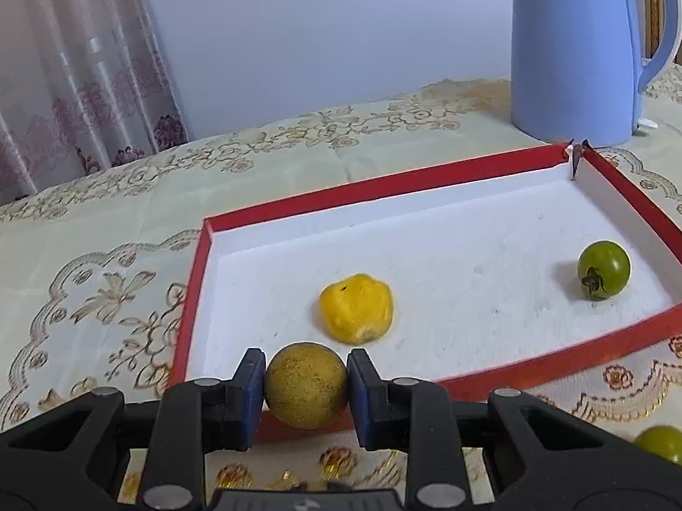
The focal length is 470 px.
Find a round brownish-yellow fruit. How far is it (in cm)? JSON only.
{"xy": [304, 378], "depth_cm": 13.2}
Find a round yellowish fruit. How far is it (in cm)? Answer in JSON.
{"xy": [356, 307], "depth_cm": 25.9}
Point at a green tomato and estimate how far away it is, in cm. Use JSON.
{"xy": [605, 265], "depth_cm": 23.4}
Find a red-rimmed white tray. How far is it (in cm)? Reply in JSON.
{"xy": [477, 246], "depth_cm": 31.5}
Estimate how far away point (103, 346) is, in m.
0.310
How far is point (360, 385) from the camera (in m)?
0.116
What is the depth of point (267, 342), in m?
0.281
